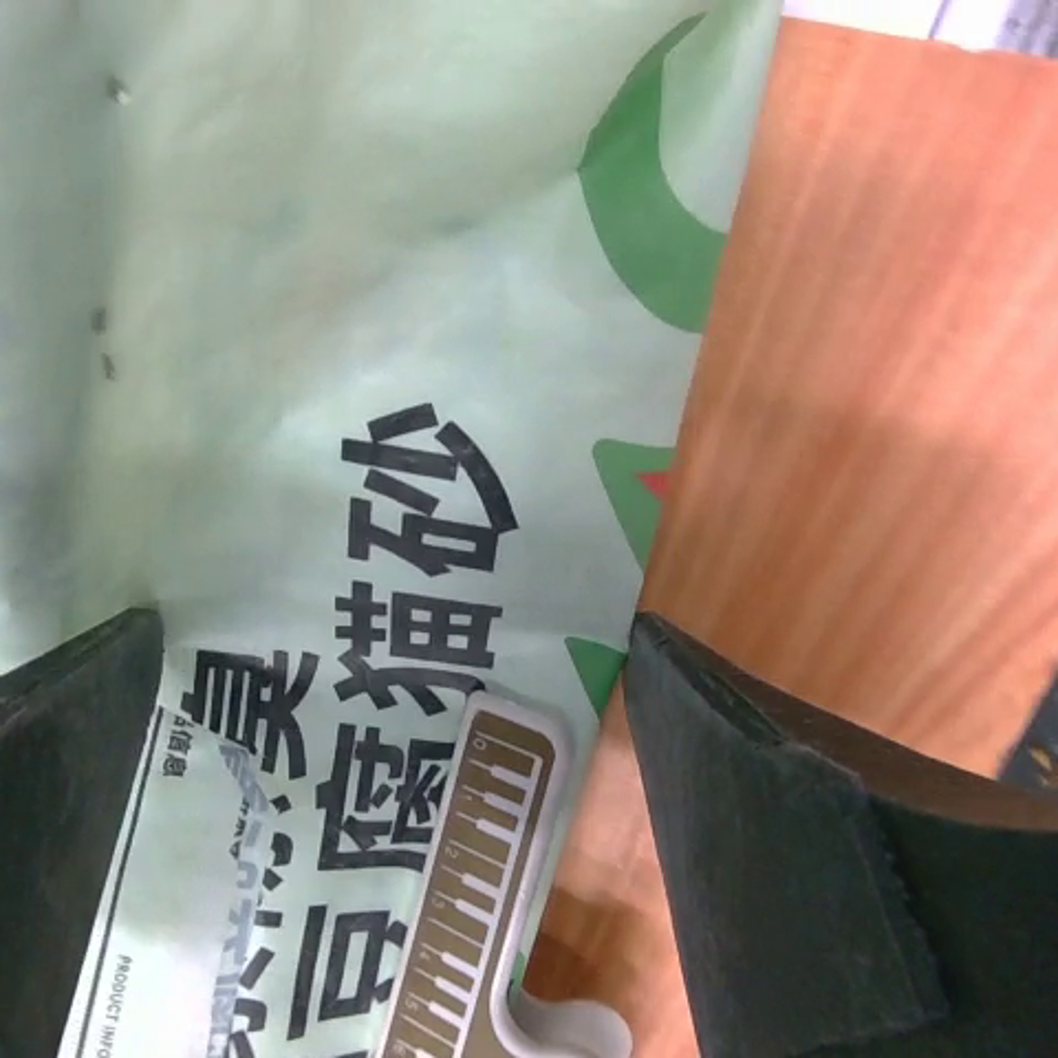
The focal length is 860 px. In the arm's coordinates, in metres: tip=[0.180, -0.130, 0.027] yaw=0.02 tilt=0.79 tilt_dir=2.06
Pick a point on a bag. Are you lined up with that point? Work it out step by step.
Bag: at (272, 320)
Going straight down, the gripper lands at: (388, 636)
Offset right in the image ≈ -0.015 m
Offset up in the image ≈ 0.052 m
Image right, in the arm's axes = (cos(yaw), sin(yaw)) = (cos(0.02), sin(0.02)) = (1.000, 0.020)
Image up, in the arm's axes = (-sin(yaw), cos(yaw)) = (-0.020, 1.000)
Move = offset right × image right + offset up × image up = -0.015 × (1.000, 0.020) + 0.052 × (-0.020, 1.000) = (-0.016, 0.052) m
Target = tip + move = (0.180, -0.130) + (-0.016, 0.052) = (0.164, -0.078) m
Distance to move = √((-0.016)² + 0.052²) = 0.054 m
Lined up (within 0.02 m)? 0.054 ≥ 0.02, so no
